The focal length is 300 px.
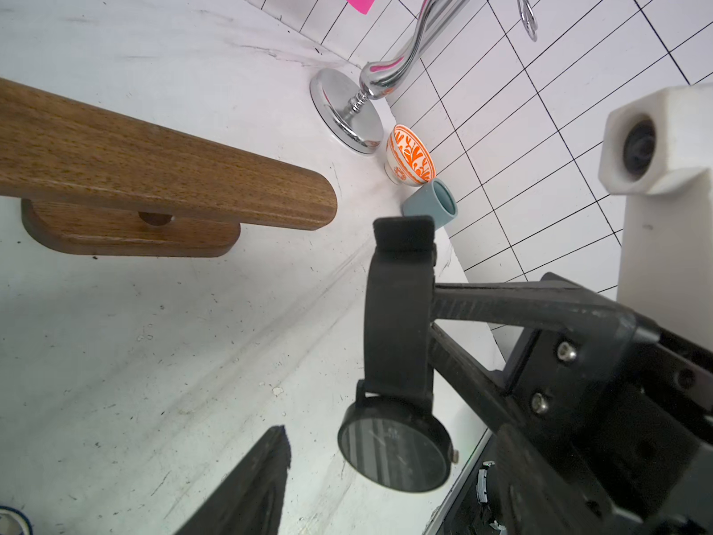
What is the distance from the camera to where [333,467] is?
0.274 metres

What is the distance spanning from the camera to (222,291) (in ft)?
0.895

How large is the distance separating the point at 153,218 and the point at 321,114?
1.083ft

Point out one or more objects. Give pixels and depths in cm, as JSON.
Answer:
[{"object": "black round-faced watch", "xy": [395, 445], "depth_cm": 10.8}]

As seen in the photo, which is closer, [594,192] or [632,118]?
[632,118]

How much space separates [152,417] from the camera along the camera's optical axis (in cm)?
21.1

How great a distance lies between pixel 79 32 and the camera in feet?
0.931

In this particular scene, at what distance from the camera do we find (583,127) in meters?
0.512

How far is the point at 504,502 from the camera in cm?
8.2

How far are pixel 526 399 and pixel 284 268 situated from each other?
10.10 inches

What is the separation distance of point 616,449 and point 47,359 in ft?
0.931

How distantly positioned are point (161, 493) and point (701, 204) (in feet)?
0.988

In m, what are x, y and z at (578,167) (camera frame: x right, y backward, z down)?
(0.418, -0.525, -0.176)

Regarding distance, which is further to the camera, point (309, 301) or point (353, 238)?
point (353, 238)

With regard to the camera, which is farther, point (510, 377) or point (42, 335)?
point (42, 335)

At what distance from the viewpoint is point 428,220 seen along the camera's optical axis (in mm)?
102

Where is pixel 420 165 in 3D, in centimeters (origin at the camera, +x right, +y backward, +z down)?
(13.0, -58.1, -18.7)

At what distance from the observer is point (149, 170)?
0.186m
